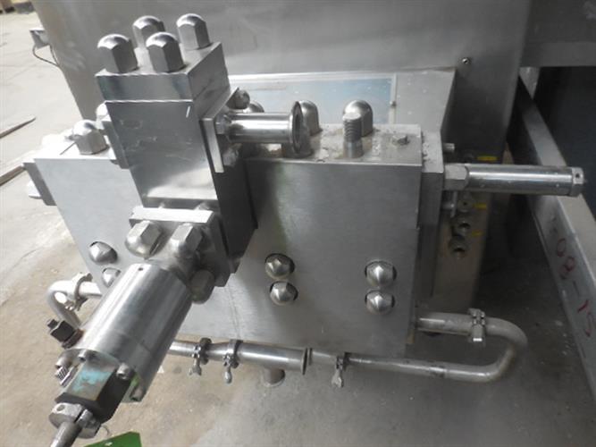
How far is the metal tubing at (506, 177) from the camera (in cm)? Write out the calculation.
Edges: (443, 176), (584, 182)
True span ≈ 17.3 cm
Apparent span = √((584 - 443)² + (182 - 176)²) = 141 px
Focal length ≈ 430 px
Distance = focal length · true span / apparent span = 430 · 17.3 / 141 = 52.8 cm
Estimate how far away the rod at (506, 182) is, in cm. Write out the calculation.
Edges: (443, 176), (584, 182)
True span ≈ 17.3 cm
Apparent span = √((584 - 443)² + (182 - 176)²) = 141 px
Distance = focal length · true span / apparent span = 430 · 17.3 / 141 = 52.8 cm
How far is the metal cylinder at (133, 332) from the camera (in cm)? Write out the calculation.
Edges: (165, 269), (112, 364)
True span ≈ 10.1 cm
Apparent span = √((165 - 112)² + (364 - 269)²) = 109 px
Distance = focal length · true span / apparent span = 430 · 10.1 / 109 = 39.8 cm
